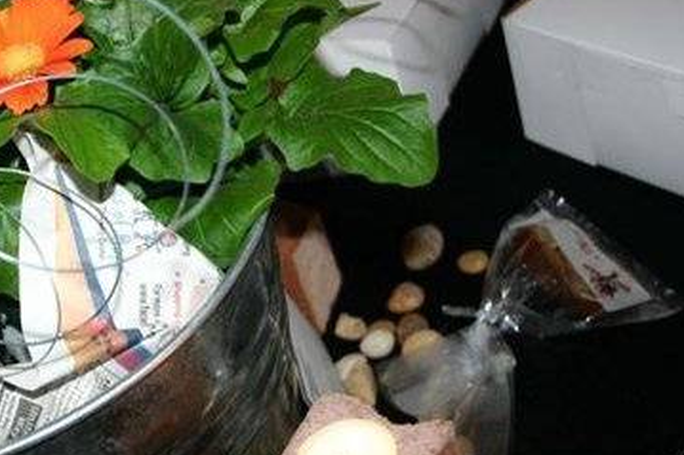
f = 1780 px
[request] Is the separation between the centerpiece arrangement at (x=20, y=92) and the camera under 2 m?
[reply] Yes
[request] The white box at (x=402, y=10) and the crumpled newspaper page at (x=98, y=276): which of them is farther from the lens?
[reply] The white box
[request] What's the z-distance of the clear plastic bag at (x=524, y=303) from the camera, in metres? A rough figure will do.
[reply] About 0.83 m
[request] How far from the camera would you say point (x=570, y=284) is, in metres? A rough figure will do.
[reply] About 0.83 m
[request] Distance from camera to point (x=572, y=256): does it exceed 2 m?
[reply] No
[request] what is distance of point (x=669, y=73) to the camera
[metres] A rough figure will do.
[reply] About 0.82 m
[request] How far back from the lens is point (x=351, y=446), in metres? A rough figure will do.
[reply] About 0.64 m
